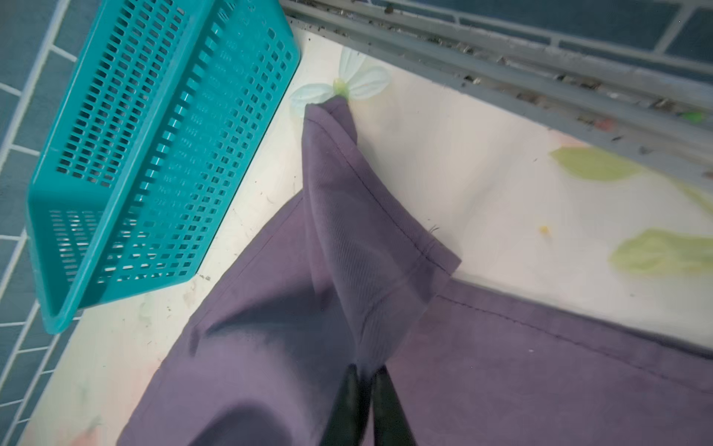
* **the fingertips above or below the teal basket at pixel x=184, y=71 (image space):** below
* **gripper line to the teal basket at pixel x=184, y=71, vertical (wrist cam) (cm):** up by 10.2
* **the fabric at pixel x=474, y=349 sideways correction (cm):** right by 7.1
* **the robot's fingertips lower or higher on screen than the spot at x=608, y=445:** higher
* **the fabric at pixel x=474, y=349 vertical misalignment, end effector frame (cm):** down by 4.3
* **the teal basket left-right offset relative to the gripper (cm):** left by 12.6
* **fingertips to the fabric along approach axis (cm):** 4.6
